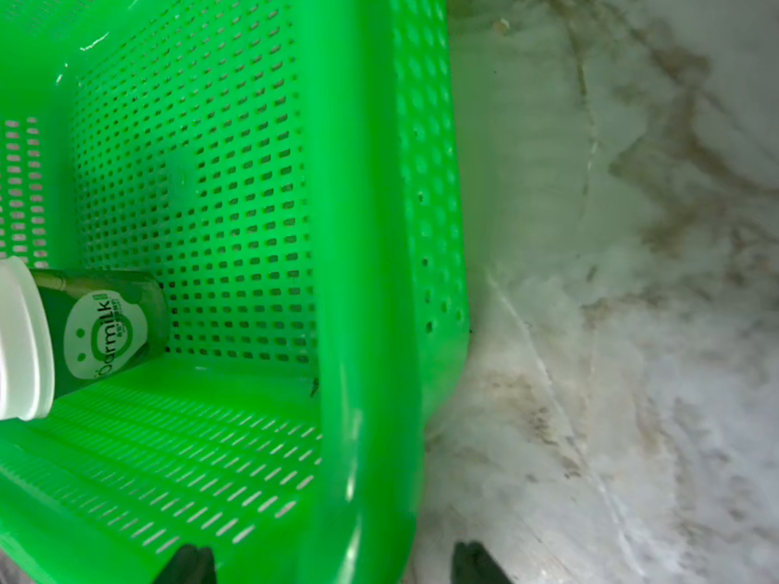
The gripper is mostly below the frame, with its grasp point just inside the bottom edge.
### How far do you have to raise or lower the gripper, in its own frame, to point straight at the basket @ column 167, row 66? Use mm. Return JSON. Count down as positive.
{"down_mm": -59}

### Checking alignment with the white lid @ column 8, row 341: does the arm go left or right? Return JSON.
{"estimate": "left"}

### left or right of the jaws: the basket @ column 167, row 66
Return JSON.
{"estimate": "left"}

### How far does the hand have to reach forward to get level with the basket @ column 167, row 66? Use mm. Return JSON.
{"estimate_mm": 221}

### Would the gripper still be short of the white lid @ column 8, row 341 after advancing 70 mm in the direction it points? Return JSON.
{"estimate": true}

